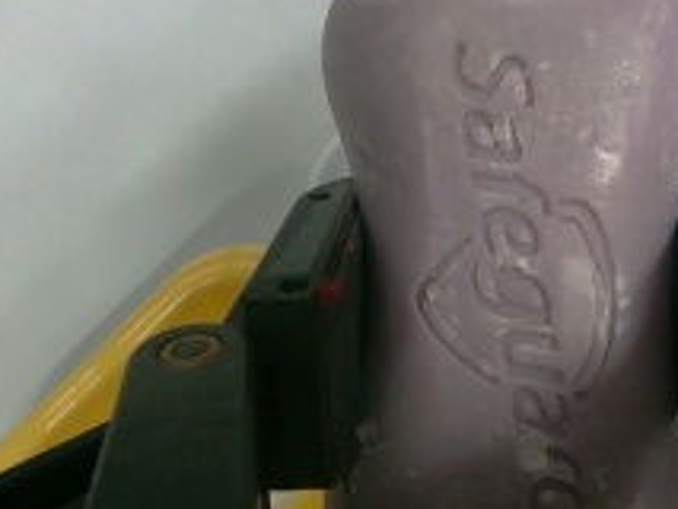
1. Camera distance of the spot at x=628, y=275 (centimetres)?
6.7
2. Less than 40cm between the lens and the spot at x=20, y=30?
yes
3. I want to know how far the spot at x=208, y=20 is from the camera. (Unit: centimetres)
18.4
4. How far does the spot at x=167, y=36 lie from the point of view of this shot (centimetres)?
18.5
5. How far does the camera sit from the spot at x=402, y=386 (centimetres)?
7.3
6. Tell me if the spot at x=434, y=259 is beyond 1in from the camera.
yes
